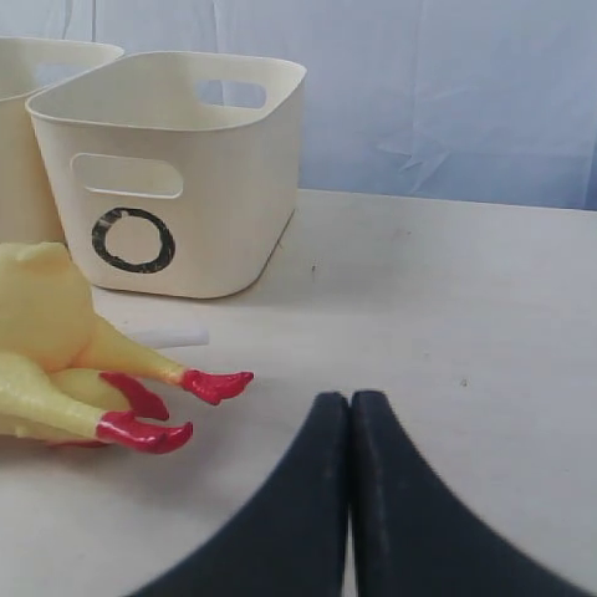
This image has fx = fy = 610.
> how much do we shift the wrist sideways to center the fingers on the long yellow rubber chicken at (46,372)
left 15.7 cm
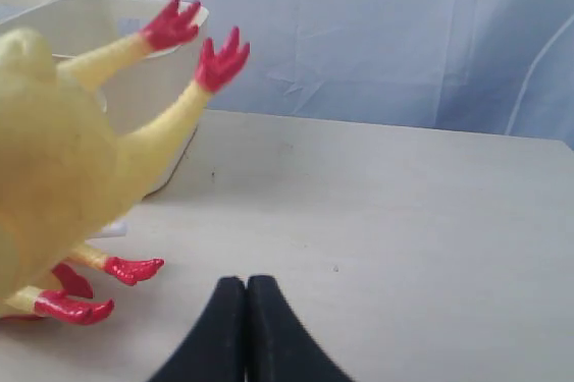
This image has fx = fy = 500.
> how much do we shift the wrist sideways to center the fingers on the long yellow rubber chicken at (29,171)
left 7.4 cm
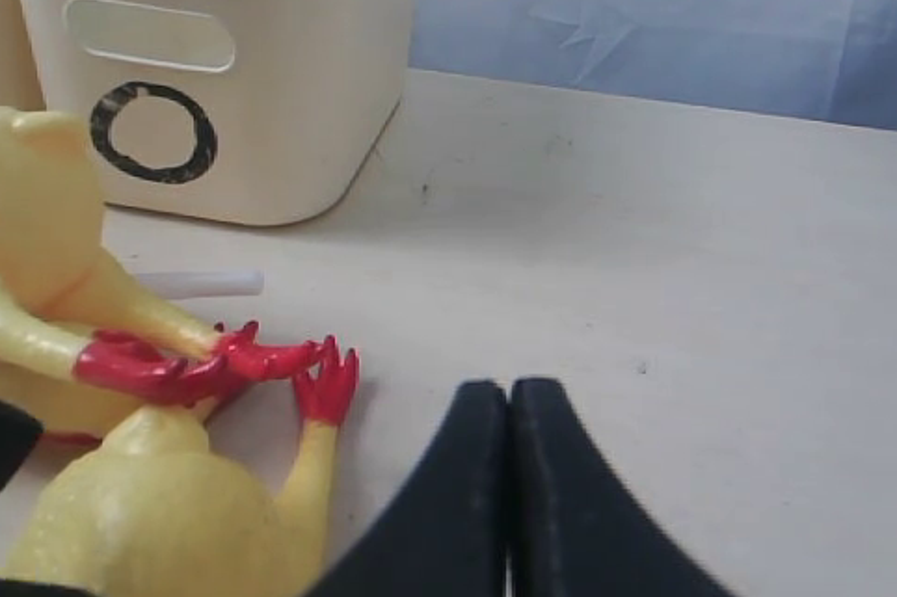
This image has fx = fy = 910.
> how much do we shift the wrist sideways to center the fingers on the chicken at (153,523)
left 8.9 cm
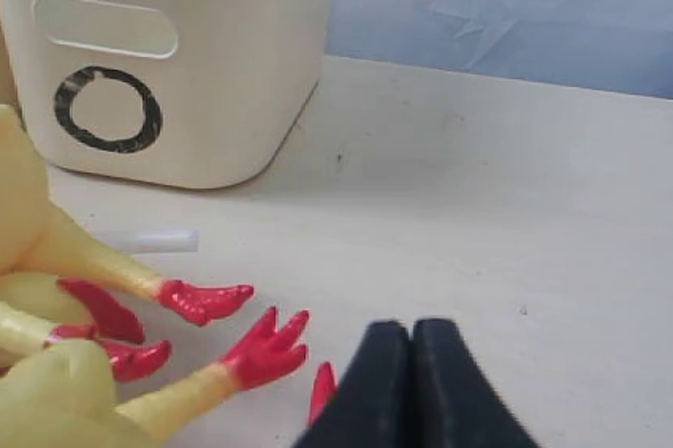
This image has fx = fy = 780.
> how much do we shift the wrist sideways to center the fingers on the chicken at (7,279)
left 16.2 cm
